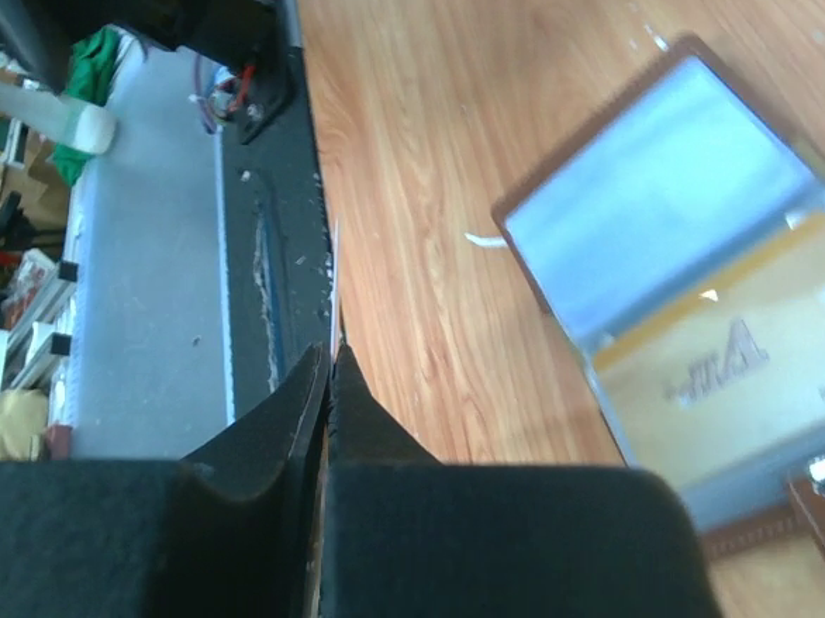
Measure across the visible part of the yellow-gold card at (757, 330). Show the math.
Real size ≈ 5.4 cm
Endpoints: (726, 267), (810, 433)
Apparent size = sqrt((810 - 726)^2 + (433 - 267)^2) = 186 px
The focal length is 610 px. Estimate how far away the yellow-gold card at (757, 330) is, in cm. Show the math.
Distance from the camera = focal length * real size / apparent size = 610 * 5.4 / 186 = 17.7 cm
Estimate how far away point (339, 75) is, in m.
0.43
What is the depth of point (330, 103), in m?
0.43
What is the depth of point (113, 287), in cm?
69.2
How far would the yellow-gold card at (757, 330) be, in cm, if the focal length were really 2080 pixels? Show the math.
Distance from the camera = focal length * real size / apparent size = 2080 * 5.4 / 186 = 60.4 cm
